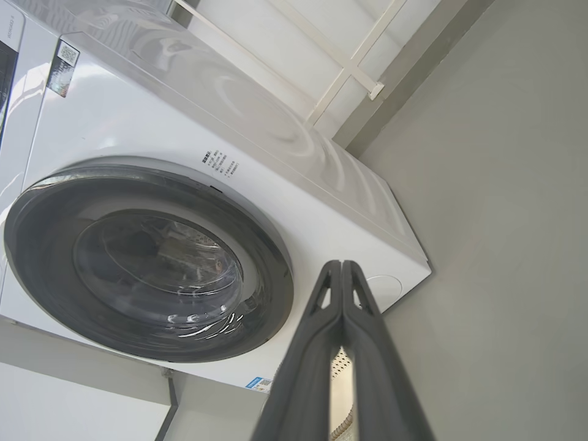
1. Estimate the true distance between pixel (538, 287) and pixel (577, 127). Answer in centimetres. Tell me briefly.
The segment joining pixel (538, 287) and pixel (577, 127) has a length of 29.7 cm.
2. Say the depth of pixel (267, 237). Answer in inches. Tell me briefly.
The depth of pixel (267, 237) is 18.1 in.
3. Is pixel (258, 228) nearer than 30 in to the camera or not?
yes
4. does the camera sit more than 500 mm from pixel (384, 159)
yes
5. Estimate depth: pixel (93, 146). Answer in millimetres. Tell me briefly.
The range from the camera to pixel (93, 146) is 428 mm.
